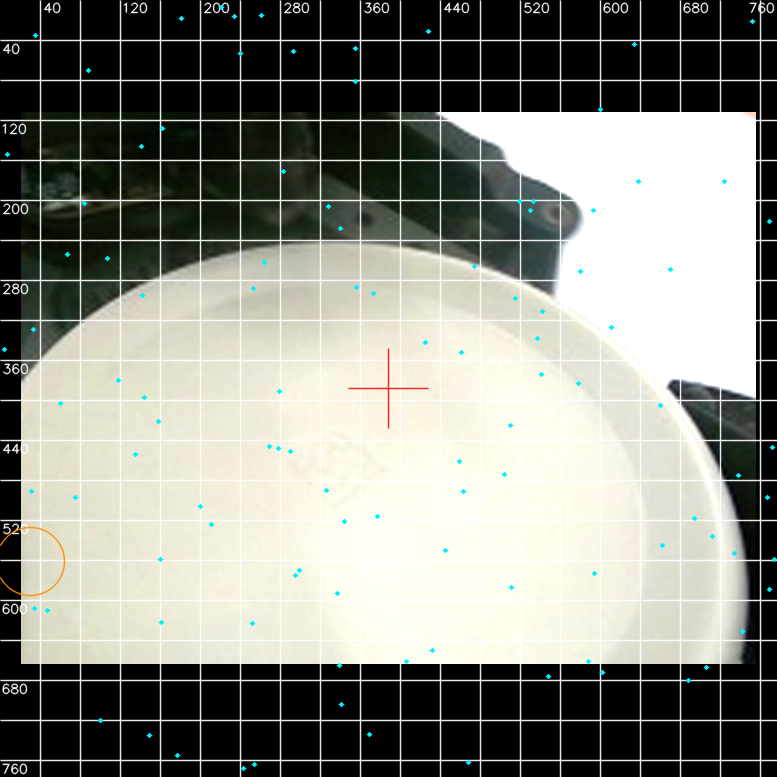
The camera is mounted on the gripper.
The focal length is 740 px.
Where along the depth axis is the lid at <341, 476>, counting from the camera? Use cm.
approx. 7.5 cm
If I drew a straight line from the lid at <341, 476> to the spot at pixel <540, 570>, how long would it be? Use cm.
approx. 2.0 cm
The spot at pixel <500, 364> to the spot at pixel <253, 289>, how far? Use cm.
approx. 3.1 cm
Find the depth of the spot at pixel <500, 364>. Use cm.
approx. 8.7 cm
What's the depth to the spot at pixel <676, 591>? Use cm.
approx. 7.2 cm
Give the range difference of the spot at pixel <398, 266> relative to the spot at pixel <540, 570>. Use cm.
approx. 2.4 cm
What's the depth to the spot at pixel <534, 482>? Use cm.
approx. 7.8 cm
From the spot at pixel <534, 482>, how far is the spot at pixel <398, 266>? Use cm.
approx. 3.3 cm
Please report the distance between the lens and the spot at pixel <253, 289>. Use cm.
approx. 8.9 cm
